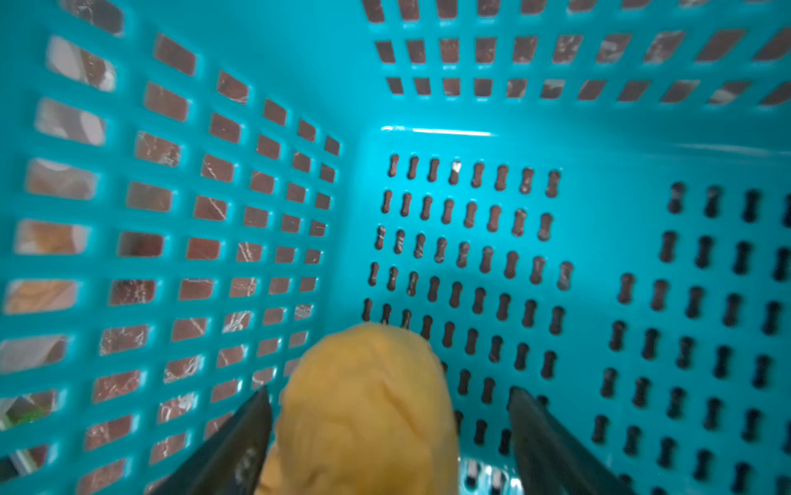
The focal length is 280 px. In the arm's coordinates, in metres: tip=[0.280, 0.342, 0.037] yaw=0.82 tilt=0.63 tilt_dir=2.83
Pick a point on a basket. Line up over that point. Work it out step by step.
Basket: at (506, 177)
Where the gripper would land: (390, 402)
Error right in the image ~ 0.042 m
Error up in the image ~ 0.076 m
Image right, in the arm's axes = (cos(yaw), sin(yaw)) = (cos(0.82), sin(0.82)) = (0.682, 0.731)
Image up, in the arm's axes = (-sin(yaw), cos(yaw)) = (-0.731, 0.682)
Move = error right * image right + error up * image up = 0.042 * (0.682, 0.731) + 0.076 * (-0.731, 0.682) = (-0.027, 0.083) m
Target = tip + move = (0.280, 0.342) + (-0.027, 0.083) = (0.253, 0.425) m
Distance to move = sqrt((-0.027)**2 + 0.083**2) = 0.087 m
Lined up to begin with (within 0.02 m)? 0.087 >= 0.02, so no
